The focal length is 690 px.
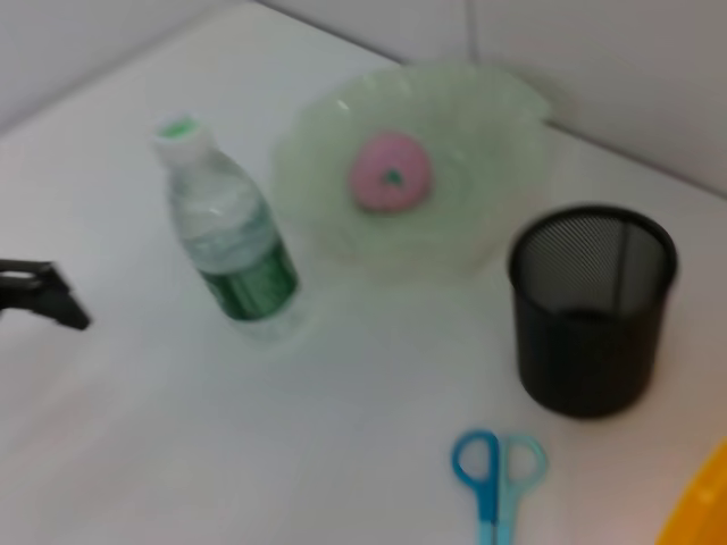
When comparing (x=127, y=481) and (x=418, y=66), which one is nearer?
(x=127, y=481)

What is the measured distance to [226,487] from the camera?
0.425m

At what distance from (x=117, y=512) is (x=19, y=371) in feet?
0.528

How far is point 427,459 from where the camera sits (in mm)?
410

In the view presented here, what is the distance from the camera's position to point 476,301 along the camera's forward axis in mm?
479

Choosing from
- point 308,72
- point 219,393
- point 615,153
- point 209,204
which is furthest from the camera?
point 308,72

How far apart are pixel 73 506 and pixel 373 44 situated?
1.667ft

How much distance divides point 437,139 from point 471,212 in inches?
3.31

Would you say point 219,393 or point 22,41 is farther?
point 22,41

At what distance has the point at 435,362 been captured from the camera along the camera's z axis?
0.452 meters

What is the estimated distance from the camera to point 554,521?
372 mm

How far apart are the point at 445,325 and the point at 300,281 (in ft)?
0.403

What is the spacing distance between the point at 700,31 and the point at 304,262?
311 mm

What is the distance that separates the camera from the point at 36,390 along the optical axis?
0.509 meters

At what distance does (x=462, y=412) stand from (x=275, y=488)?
123 millimetres

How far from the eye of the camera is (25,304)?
43.6 centimetres

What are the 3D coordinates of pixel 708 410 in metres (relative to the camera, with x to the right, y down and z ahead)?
(0.192, 0.078, 0.395)

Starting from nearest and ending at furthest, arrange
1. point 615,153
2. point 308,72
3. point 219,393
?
point 219,393
point 615,153
point 308,72

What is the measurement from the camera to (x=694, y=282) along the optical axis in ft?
1.487

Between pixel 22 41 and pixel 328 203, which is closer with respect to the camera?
pixel 328 203

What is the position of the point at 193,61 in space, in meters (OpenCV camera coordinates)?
(-0.199, -0.239, 0.780)

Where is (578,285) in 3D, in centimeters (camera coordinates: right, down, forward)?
(12.9, 0.7, 42.8)

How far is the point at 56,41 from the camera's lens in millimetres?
742
